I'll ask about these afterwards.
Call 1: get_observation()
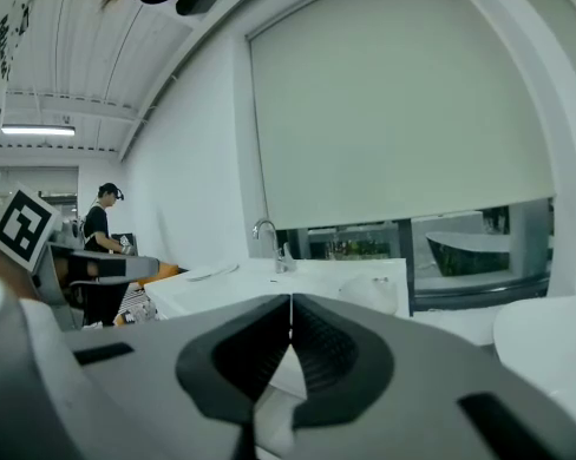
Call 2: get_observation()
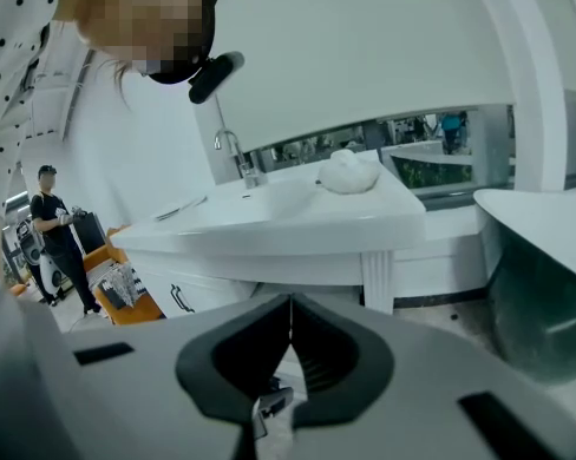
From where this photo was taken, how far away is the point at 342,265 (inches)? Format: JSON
{"estimate_in": 10.3}
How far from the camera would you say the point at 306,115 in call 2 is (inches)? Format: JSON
{"estimate_in": 28.2}
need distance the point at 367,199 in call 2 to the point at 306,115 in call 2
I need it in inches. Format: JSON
{"estimate_in": 25.4}
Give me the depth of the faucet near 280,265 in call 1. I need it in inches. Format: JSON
{"estimate_in": 32.1}
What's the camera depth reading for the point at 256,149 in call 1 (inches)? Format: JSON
{"estimate_in": 42.6}
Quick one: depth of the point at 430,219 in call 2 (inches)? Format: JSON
{"estimate_in": 29.5}
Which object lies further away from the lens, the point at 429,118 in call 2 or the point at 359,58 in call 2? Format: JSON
{"estimate": "point at 429,118 in call 2"}
